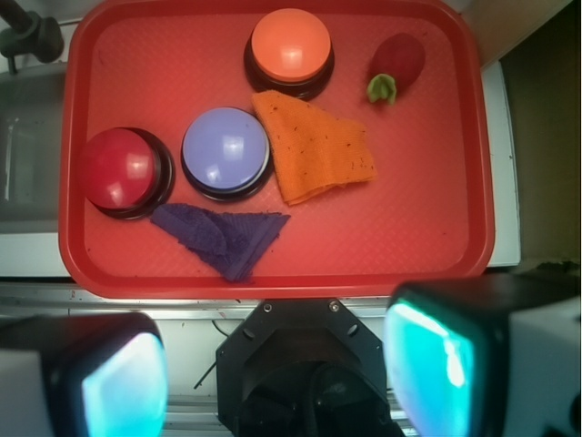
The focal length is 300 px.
The orange button at (288, 50) to the little fuzzy red plush fruit at (399, 63), how far? A rough figure will do. Reply in plain English.
The estimated distance from the little fuzzy red plush fruit to the orange button at (288, 50) is 10 centimetres.

What's the range from the camera to the red tray? A rough figure will do. Reply in plain English.
The camera is separated from the red tray by 30 centimetres.

What depth would a depth sensor at the camera report for the little fuzzy red plush fruit? A rough figure will do. Reply in plain English.
Measured from the camera, the little fuzzy red plush fruit is 26 centimetres away.

How far back from the lens is the dark blue cloth at (223, 238)? A rough figure will do. Reply in plain English.
The depth of the dark blue cloth at (223, 238) is 28 centimetres.

distance camera the red button at (124, 171)
A rough figure will do. Reply in plain English.
The estimated depth of the red button at (124, 171) from the camera is 26 centimetres.

How far away from the viewer does the orange button at (288, 50) sit? A rough figure will do. Reply in plain English.
From the lens, the orange button at (288, 50) is about 27 centimetres away.

Ignore everything else; how wide is the pale blue button at (226, 153)? A rough figure will do. Reply in plain English.
The width of the pale blue button at (226, 153) is 8 centimetres.

